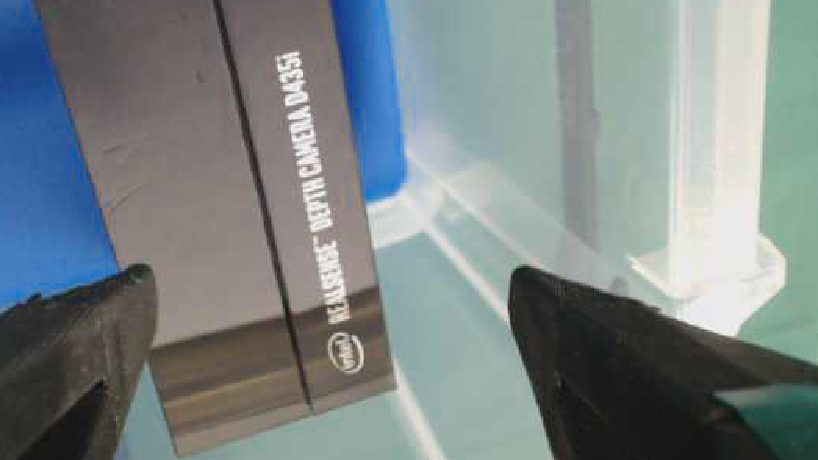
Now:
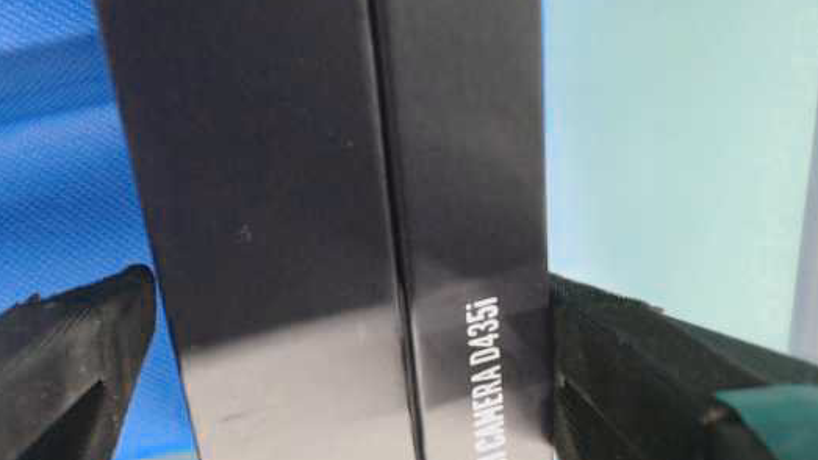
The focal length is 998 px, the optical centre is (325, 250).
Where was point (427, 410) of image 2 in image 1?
[260, 143]
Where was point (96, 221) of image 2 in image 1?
[22, 76]
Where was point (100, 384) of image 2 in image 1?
on the gripper
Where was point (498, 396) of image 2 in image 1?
[312, 131]
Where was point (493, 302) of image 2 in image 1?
[297, 55]
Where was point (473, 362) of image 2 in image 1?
[289, 103]
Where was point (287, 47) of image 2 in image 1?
out of view
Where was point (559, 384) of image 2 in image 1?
on the gripper
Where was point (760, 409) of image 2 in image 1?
on the gripper
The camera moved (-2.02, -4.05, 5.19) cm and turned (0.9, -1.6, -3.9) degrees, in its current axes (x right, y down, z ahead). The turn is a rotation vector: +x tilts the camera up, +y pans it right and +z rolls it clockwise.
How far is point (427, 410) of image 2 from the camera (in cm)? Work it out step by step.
Match in image 1: (260, 143)
Lens distortion: small
Corrected for the turn = (260, 143) rotated by (-0.9, 1.6, 3.9) degrees = (295, 156)
Parallax in y = 156 - 410 = -254 px
Pixels from centre = 156 - 250 = -94 px
Depth = (focal length · move down - pixels from centre · move ahead) / parallax = (998 · (-4.05) - (-94) · 5.19) / (-254) = (-4041.9 - (-487.86)) / (-254) = -3554.04 / (-254) = 14.0 cm
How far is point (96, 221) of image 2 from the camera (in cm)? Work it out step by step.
Match in image 1: (22, 76)
Lens distortion: small
Corrected for the turn = (22, 76) rotated by (-0.9, 1.6, 3.9) degrees = (65, 74)
Parallax in y = 74 - 221 = -147 px
Pixels from centre = 74 - 250 = -176 px
Depth = (focal length · move down - pixels from centre · move ahead) / parallax = (998 · (-4.05) - (-176) · 5.19) / (-147) = (-4041.9 - (-913.44)) / (-147) = -3128.46 / (-147) = 21.3 cm
